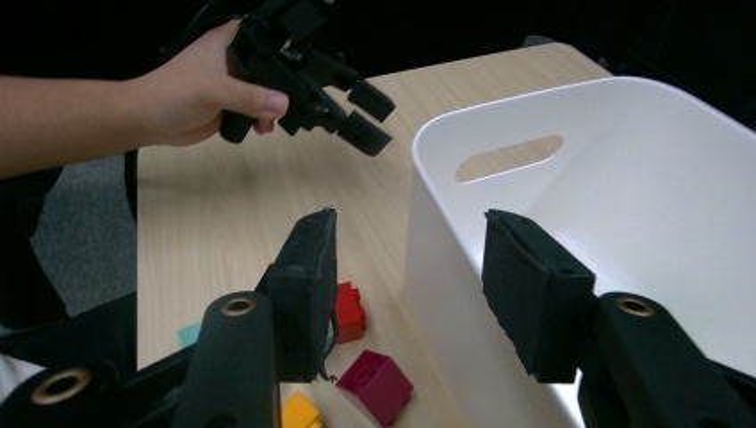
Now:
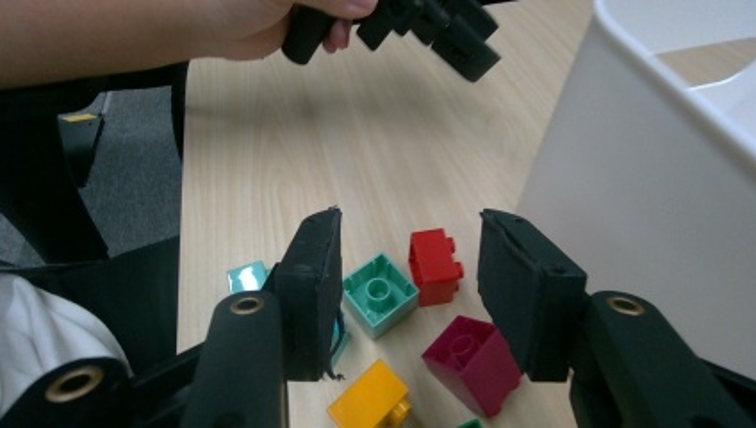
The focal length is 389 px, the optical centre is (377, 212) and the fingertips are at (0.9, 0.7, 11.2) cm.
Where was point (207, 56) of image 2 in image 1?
[154, 144]
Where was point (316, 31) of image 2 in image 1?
[246, 120]
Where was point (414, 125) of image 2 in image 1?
[336, 187]
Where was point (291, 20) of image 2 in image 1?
[224, 115]
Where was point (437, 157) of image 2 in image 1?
[355, 215]
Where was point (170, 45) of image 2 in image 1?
[120, 141]
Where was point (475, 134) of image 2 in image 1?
[386, 192]
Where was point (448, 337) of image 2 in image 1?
[355, 368]
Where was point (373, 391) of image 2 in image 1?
[293, 415]
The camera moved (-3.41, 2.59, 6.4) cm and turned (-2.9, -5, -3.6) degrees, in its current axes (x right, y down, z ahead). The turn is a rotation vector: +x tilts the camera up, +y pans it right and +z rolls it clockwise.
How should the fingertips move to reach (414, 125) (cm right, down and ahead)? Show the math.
Match in image 1: (336, 187)
Lens distortion: small
Without the rotation = (336, 187) rotated by (2.9, 5, 3.6) degrees = (372, 166)
Shift in x = 372 - 414 = -42 px
Pixels from centre = 372 - 377 = -5 px
Depth = (focal length * move right - pixels from centre * move ahead) / shift = (389 * (-3.41) - (-5) * 6.4) / (-42) = (-1326.49 - (-32)) / (-42) = -1294.49 / (-42) = 30.8 cm
Right of the camera = (x - centre x) * depth / focal length = (414 - 377) * 30.8 / 389 = 2.9 cm
Down from the camera = (y - centre y) * depth / focal length = (125 - 212) * 30.8 / 389 = -6.9 cm
From the fingertips = (right, down, depth) - fingertips = (2.9, -6.9, 30.8) - (0.9, 0.7, 11.2) = (2.0, -7.6, 19.6) cm
Between the fingers? no
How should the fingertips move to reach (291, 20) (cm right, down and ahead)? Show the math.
Match in image 1: (224, 115)
Lens distortion: small
Without the rotation = (224, 115) rotated by (2.9, 5, 3.6) degrees = (267, 89)
Shift in y = 89 - 20 = 69 px
Pixels from centre = 89 - 212 = -123 px
Depth = (focal length * move down - pixels from centre * move ahead) / shift = (389 * 2.59 - (-123) * 6.4) / 69 = (1007.51 - (-787.2)) / 69 = 1794.71 / 69 = 26.0 cm
Right of the camera = (x - centre x) * depth / focal length = (291 - 377) * 26.0 / 389 = -5.7 cm
Down from the camera = (y - centre y) * depth / focal length = (20 - 212) * 26.0 / 389 = -12.8 cm
From the fingertips = (right, down, depth) - fingertips = (-5.7, -12.8, 26.0) - (0.9, 0.7, 11.2) = (-6.6, -13.5, 14.8) cm
Between the fingers? no
